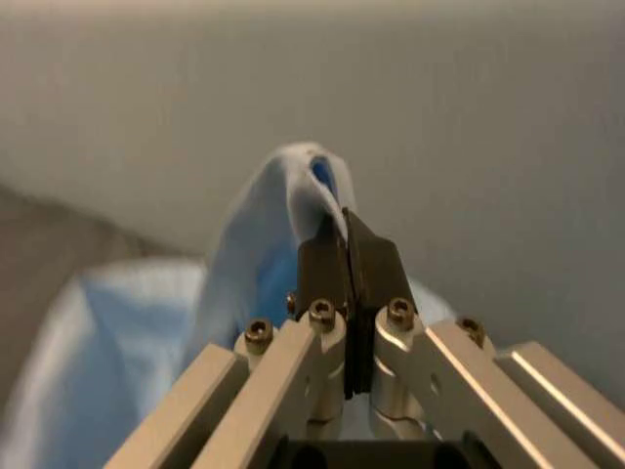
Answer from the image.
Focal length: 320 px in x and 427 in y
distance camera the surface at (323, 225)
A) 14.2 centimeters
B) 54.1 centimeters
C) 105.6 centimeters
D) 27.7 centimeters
A) 14.2 centimeters
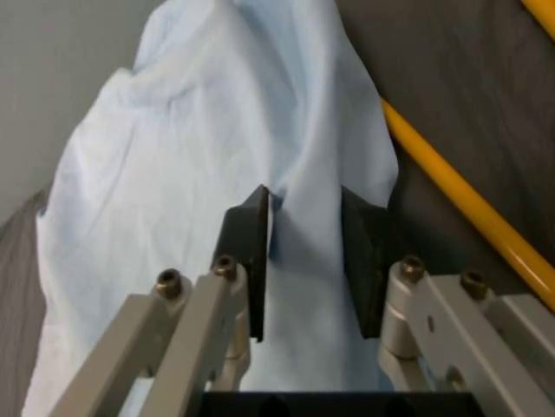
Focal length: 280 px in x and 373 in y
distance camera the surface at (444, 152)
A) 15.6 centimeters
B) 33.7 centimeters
A) 15.6 centimeters
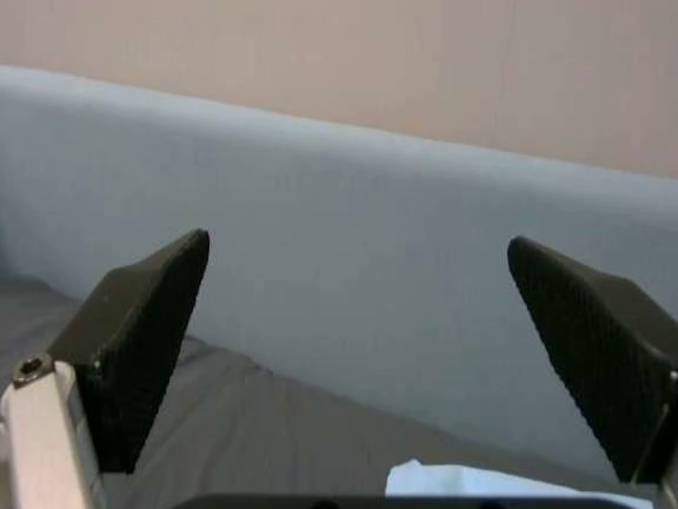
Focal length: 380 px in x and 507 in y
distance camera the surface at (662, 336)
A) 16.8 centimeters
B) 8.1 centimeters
B) 8.1 centimeters
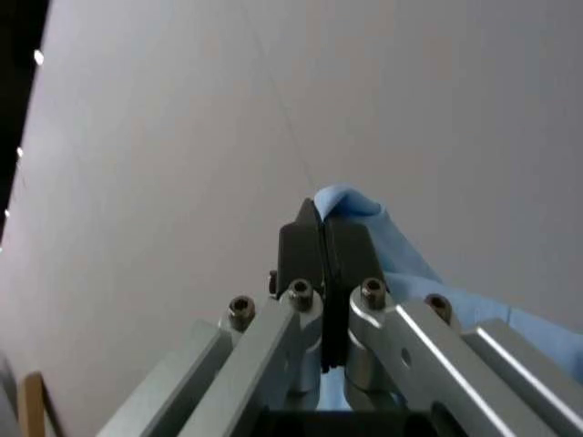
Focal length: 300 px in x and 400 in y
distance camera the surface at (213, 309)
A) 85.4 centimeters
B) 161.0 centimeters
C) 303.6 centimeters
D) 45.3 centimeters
A) 85.4 centimeters
